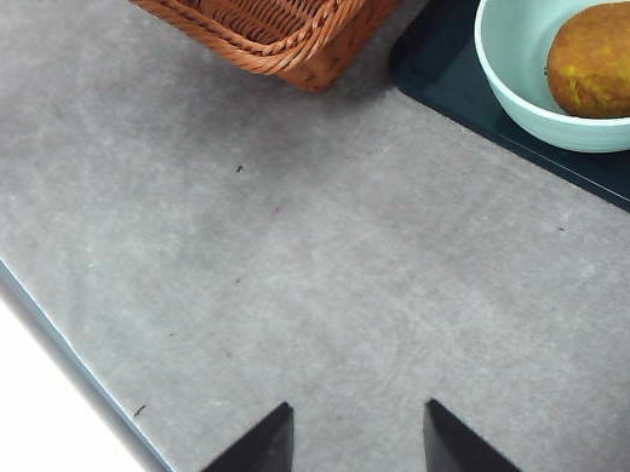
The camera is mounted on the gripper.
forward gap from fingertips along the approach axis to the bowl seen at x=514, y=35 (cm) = 20.8
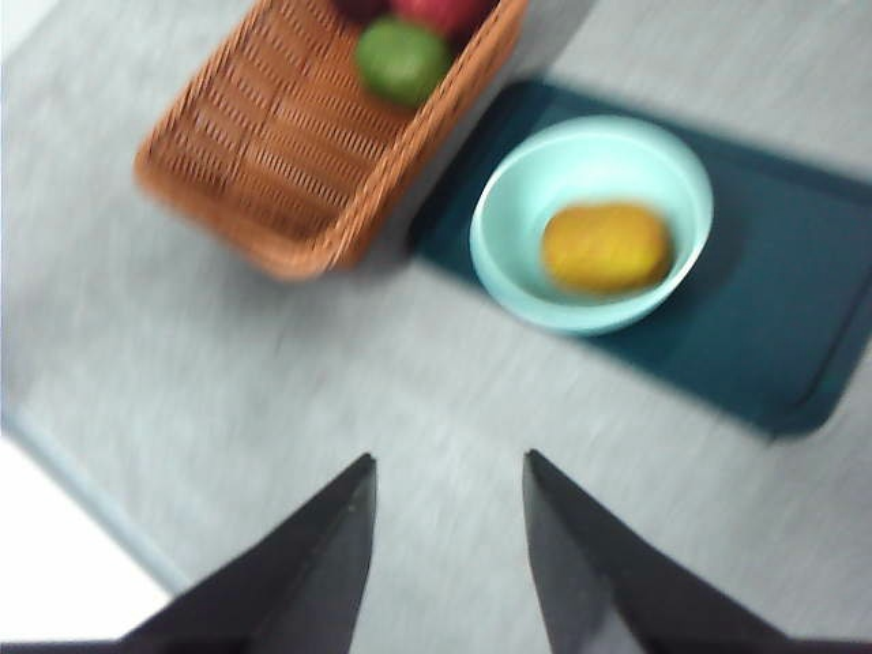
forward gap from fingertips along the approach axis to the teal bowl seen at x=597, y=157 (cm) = 26.6
